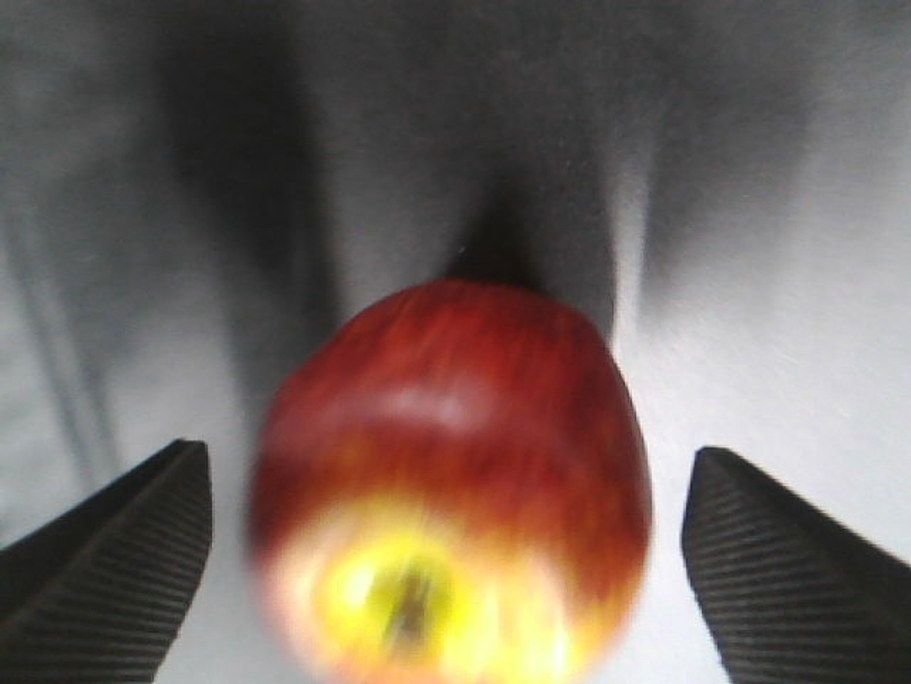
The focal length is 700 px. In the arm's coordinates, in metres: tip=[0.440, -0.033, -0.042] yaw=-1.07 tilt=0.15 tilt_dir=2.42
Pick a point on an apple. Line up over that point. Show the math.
Apple: pixel (453, 486)
Where the gripper would land: (464, 488)
Error right in the picture ~ 0.001 m
Error up in the picture ~ 0.014 m
Picture right, in the arm's axes = (cos(yaw), sin(yaw)) = (cos(-1.07), sin(-1.07)) = (0.480, -0.877)
Picture up, in the arm's axes = (-sin(yaw), cos(yaw)) = (0.877, 0.480)
Move = error right * picture right + error up * picture up = 0.001 * (0.480, -0.877) + 0.014 * (0.877, 0.480) = (0.013, 0.006) m
Goal = tip + move = (0.440, -0.033) + (0.013, 0.006) = (0.453, -0.027) m
Length of the move = sqrt(0.013**2 + 0.006**2) = 0.014 m
Lined up before the move (within 0.02 m)? 0.014 < 0.02, so yes
